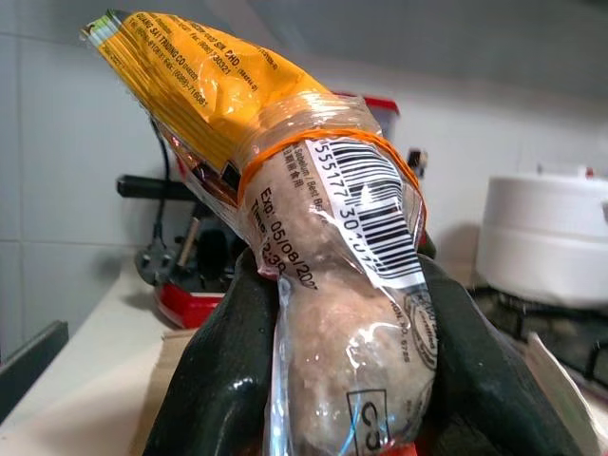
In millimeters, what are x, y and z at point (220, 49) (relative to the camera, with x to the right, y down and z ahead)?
(-20, -42, 90)

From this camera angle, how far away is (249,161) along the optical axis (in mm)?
75

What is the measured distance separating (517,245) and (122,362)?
50.8 cm

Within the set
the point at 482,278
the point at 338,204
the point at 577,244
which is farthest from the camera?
the point at 482,278

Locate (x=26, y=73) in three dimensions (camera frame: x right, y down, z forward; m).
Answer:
(-0.376, -0.205, 0.514)

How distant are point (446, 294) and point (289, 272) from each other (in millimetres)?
27

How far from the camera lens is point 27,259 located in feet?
1.805

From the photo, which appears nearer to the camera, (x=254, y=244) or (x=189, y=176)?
(x=254, y=244)

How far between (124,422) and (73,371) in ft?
0.296

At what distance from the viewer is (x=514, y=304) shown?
0.546 meters

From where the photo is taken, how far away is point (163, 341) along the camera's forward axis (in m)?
0.392

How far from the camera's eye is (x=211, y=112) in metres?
0.085

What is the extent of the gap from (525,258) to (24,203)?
69.9 cm

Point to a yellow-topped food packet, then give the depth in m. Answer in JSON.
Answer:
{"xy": [324, 237], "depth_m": 0.062}

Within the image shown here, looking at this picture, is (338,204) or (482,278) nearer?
(338,204)

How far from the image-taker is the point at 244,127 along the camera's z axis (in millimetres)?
82

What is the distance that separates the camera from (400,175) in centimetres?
7.3

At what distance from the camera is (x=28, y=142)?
52.7cm
